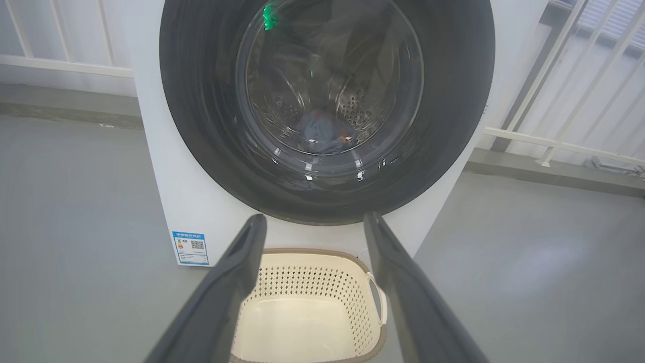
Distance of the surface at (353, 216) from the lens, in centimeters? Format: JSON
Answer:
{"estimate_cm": 45.4}
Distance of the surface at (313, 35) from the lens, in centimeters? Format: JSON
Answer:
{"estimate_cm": 36.0}
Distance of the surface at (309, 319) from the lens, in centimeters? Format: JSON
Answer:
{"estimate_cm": 52.8}
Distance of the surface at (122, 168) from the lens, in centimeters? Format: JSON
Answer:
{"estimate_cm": 77.0}
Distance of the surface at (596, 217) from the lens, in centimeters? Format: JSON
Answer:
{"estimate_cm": 109.8}
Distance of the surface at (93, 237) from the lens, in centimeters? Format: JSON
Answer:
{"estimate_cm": 58.0}
